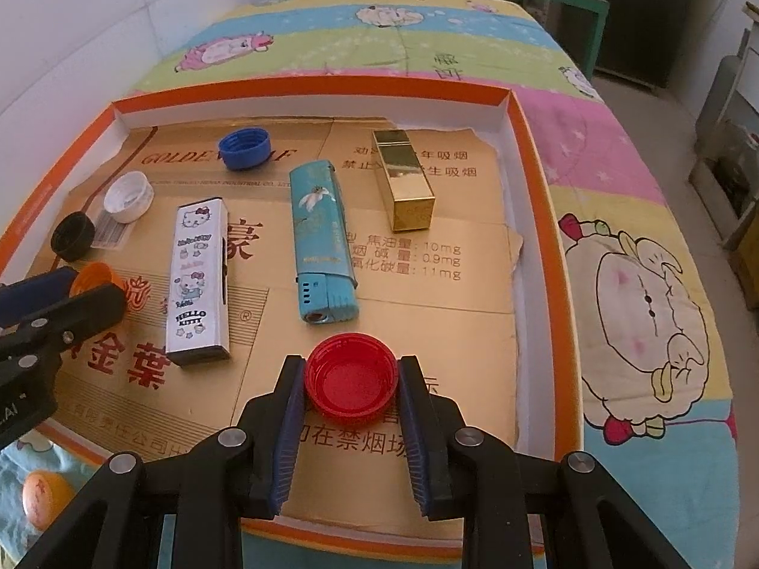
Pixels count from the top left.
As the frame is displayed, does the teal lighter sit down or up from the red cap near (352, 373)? Up
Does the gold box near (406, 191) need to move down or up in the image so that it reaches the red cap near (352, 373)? Down
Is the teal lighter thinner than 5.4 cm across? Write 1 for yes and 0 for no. 1
